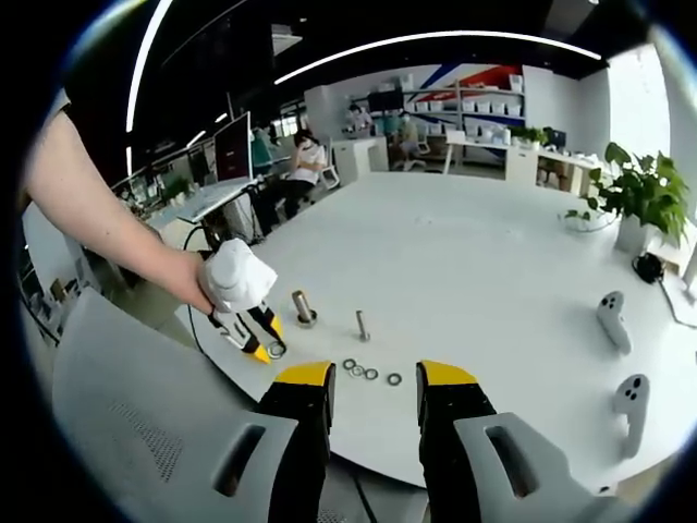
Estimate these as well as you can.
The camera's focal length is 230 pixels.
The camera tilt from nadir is 58 deg.
